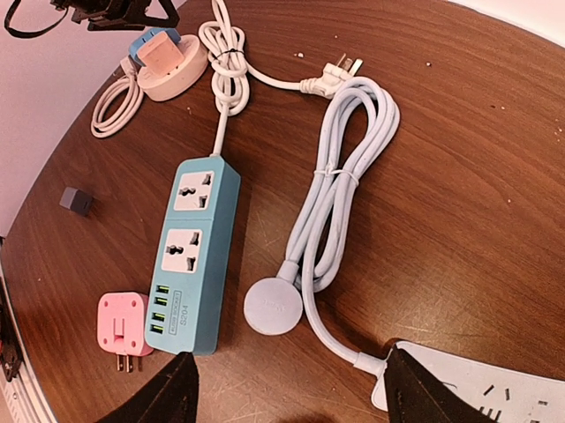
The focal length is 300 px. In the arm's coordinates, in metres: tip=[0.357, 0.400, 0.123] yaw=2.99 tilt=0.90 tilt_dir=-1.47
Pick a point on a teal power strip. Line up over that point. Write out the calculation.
Teal power strip: at (192, 255)
Where the gripper would land: (335, 355)
Offset right in the picture ≈ -0.097 m
Offset up in the picture ≈ 0.071 m
Picture right, in the arm's axes = (cos(yaw), sin(yaw)) = (cos(2.99), sin(2.99)) = (-0.989, 0.151)
Picture up, in the arm's axes = (-sin(yaw), cos(yaw)) = (-0.151, -0.989)
Move = offset right · picture right + offset up · picture up = -0.097 · (-0.989, 0.151) + 0.071 · (-0.151, -0.989) = (0.085, -0.085) m
Target = tip + move = (0.357, 0.400) + (0.085, -0.085) = (0.442, 0.315) m
Length of the move = √(0.085² + (-0.085)²) = 0.120 m
Lined up already (within 0.02 m)? 0.120 ≥ 0.02, so no
